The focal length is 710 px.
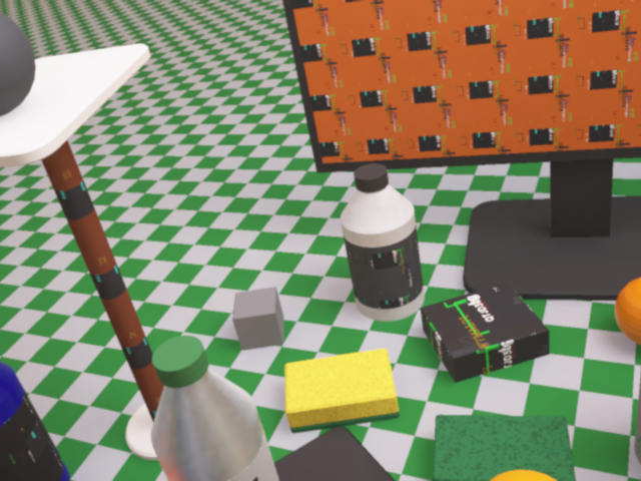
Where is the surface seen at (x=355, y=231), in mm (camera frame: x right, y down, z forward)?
(31, -8, 641)

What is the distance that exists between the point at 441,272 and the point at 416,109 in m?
0.17

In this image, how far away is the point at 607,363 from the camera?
0.60 m

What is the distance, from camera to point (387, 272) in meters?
0.66

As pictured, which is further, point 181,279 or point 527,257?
point 181,279

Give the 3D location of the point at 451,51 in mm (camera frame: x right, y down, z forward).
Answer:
(117, -169, 643)

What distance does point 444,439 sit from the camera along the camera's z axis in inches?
20.77

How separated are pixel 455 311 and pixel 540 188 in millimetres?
270

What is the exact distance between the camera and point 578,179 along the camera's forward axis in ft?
2.28

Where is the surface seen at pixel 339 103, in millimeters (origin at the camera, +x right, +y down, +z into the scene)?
(18, -134, 697)

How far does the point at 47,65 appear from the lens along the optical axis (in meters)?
0.51

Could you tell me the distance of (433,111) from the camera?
679 mm

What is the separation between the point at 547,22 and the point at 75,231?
42.2cm

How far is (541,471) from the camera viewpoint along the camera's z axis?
49.2 cm

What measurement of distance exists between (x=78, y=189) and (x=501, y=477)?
33.6 centimetres

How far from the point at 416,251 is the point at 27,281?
49.8 centimetres

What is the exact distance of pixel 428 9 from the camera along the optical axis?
627 mm

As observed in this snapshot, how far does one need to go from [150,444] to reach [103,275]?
0.17 metres

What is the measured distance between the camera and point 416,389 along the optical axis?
0.61m

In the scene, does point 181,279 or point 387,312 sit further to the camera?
point 181,279
